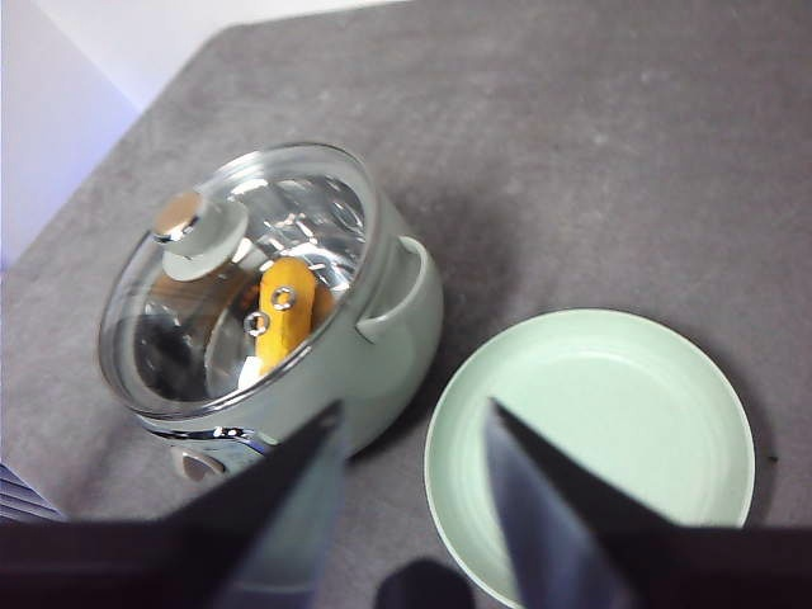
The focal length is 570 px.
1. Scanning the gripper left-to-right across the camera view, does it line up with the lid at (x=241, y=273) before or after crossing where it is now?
before
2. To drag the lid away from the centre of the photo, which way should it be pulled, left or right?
left
